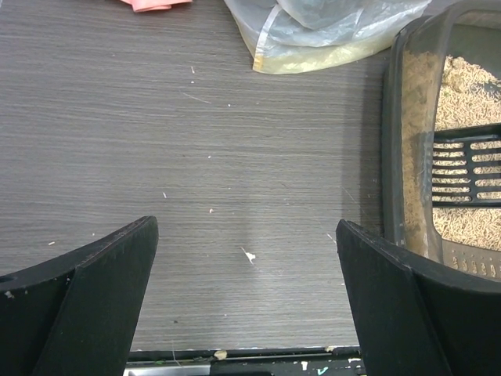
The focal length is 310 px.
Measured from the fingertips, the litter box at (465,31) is 41.2cm away.
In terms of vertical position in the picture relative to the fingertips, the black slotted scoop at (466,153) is further up.
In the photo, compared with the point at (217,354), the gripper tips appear higher.
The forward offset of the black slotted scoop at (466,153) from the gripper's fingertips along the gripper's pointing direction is 20.0cm.
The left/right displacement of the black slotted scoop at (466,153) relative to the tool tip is 27.7cm right.
